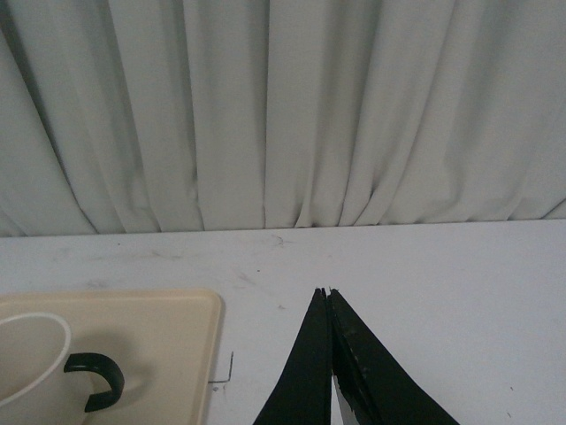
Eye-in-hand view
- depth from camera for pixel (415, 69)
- 421 millimetres
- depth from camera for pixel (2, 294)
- 446 millimetres
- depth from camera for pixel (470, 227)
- 585 millimetres
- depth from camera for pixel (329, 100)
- 457 millimetres
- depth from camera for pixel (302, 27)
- 386 millimetres
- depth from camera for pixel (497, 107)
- 464 millimetres
